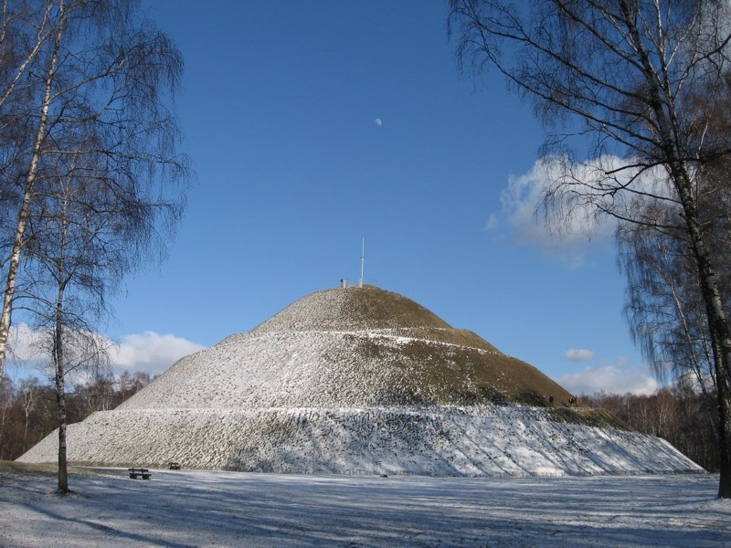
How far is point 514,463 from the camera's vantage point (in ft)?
119

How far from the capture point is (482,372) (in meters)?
51.0

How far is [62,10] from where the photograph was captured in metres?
12.7

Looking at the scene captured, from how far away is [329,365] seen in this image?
50.8m

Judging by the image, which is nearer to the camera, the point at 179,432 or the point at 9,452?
the point at 179,432

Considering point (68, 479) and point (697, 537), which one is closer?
point (697, 537)

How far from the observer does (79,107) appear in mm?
12531

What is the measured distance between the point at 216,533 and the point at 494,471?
27454 millimetres

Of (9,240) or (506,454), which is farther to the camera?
(506,454)

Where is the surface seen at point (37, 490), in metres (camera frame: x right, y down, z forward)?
(-9.67, 6.38, 16.44)

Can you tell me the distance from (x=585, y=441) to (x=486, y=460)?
959 centimetres

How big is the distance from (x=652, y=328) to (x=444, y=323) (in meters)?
43.4

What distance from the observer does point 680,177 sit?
499 inches

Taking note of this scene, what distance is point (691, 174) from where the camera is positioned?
1661cm

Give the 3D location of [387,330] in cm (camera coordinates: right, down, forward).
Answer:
(241, 604, 5988)

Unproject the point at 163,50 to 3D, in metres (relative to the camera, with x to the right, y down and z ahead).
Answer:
(-4.70, -5.19, 12.93)

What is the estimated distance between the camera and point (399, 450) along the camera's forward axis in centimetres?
3769

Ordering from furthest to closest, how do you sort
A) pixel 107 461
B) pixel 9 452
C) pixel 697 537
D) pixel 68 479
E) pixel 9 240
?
pixel 9 452 → pixel 107 461 → pixel 68 479 → pixel 9 240 → pixel 697 537

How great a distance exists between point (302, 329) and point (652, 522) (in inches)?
2094

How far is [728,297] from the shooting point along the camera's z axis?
2291cm

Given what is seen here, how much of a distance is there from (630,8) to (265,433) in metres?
36.2

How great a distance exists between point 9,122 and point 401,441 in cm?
3246

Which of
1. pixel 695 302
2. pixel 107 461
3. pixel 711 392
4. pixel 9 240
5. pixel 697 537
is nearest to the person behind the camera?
pixel 697 537
